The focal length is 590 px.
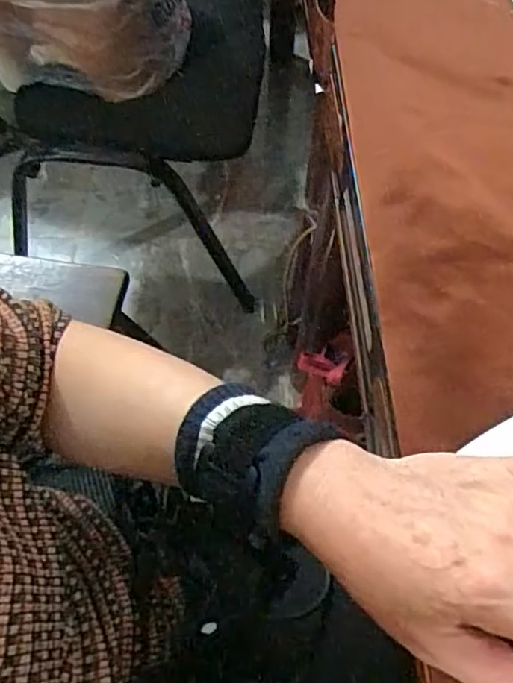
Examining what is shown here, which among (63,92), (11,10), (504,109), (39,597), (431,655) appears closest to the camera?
(431,655)

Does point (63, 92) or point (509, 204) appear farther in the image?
point (63, 92)

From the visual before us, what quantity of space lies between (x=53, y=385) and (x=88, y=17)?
2.206 ft

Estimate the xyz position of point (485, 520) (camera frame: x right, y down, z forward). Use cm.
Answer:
(9.4, 7.3, 24.8)

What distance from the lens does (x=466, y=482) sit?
0.27 m

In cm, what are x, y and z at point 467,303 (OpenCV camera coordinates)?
(12.5, -2.3, 34.6)

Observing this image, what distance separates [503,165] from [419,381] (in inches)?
6.87

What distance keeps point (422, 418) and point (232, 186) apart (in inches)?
46.18

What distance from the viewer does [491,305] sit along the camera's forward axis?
346mm

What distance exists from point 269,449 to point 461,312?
0.14m

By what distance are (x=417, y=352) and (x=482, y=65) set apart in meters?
0.26

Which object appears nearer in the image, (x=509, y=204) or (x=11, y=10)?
(x=509, y=204)

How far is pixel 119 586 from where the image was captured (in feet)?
1.27

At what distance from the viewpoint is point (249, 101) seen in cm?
90.9

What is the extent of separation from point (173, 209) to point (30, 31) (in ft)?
1.87

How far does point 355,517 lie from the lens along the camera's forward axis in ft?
0.87

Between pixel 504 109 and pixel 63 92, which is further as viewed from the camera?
pixel 63 92

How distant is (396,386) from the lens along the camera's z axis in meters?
0.34

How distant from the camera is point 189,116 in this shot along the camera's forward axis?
95.4cm

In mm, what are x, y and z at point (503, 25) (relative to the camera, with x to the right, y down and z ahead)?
(208, -266, 473)

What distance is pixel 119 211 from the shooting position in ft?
4.61

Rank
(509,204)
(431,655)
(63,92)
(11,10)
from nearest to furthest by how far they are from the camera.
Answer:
(431,655), (509,204), (11,10), (63,92)

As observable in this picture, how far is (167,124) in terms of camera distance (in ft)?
3.12
